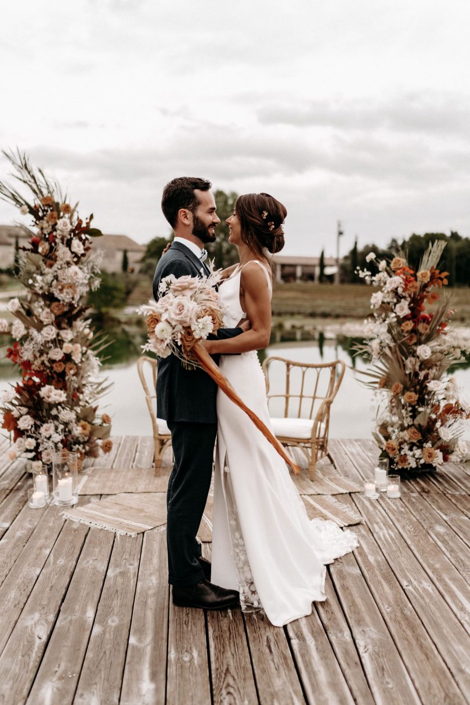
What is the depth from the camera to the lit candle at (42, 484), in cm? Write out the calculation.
Opposite edges: (45, 473), (46, 497)
True size across the line of sight ~ 16.3 cm
Apparent size = sqrt((46 - 45)**2 + (497 - 473)**2) = 24 px
Focal length ~ 620 px
Distance = focal length * true size / apparent size = 620 * 16.3 / 24 = 421.1 cm
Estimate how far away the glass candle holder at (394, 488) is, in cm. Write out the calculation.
Opposite edges: (393, 474), (393, 498)
True size across the line of sight ~ 16.5 cm
Apparent size = 498 - 474 = 24 px
Distance = focal length * true size / apparent size = 620 * 16.5 / 24 = 426.2 cm
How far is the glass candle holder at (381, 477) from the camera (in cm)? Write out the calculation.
Opposite edges: (382, 458), (380, 491)
True size across the line of sight ~ 24.1 cm
Apparent size = sqrt((382 - 380)**2 + (491 - 458)**2) = 33 px
Distance = focal length * true size / apparent size = 620 * 24.1 / 33 = 452.8 cm
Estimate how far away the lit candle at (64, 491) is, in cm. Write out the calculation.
Opposite edges: (65, 477), (65, 503)
True size across the line of sight ~ 17.0 cm
Apparent size = 503 - 477 = 26 px
Distance = focal length * true size / apparent size = 620 * 17.0 / 26 = 405.4 cm
